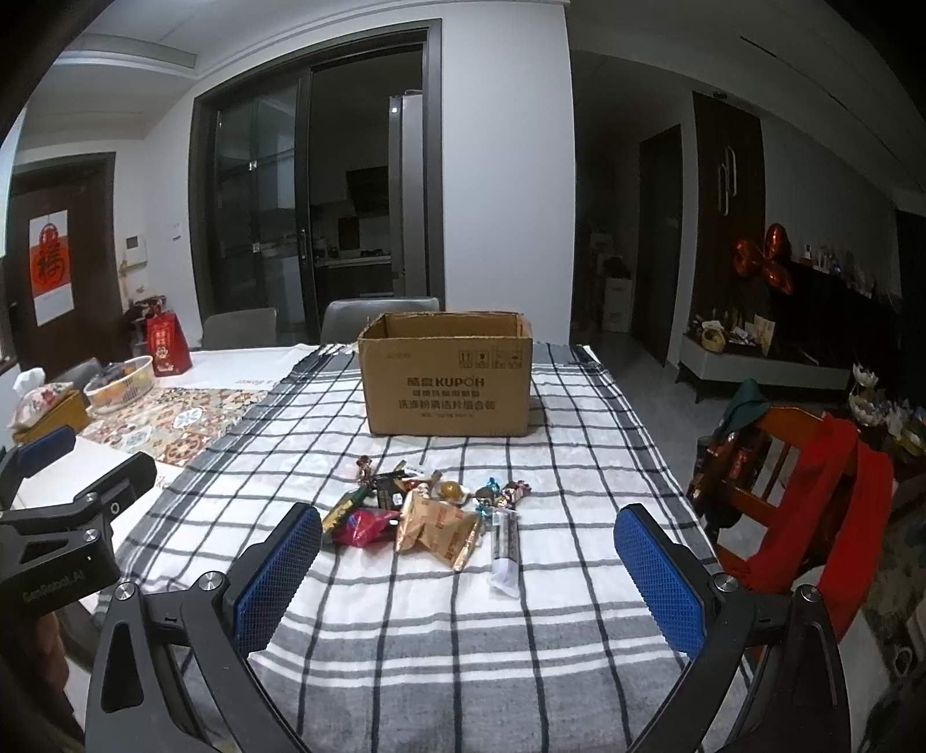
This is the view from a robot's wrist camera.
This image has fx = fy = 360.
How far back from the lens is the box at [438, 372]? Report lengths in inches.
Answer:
18.5 in
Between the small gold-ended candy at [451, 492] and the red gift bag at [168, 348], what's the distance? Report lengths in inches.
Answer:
38.7 in
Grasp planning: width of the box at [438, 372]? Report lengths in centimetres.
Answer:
22.8 cm
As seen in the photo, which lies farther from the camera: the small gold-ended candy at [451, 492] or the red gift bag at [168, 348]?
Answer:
the red gift bag
